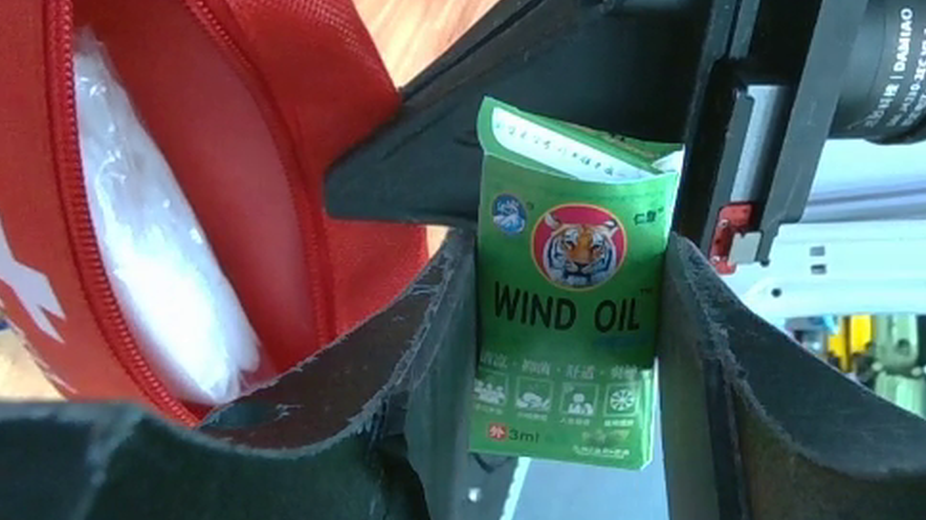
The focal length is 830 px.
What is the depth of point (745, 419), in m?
0.075
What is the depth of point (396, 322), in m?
0.099
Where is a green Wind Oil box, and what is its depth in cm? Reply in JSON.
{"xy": [571, 358], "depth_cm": 13.4}
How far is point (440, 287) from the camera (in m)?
0.112
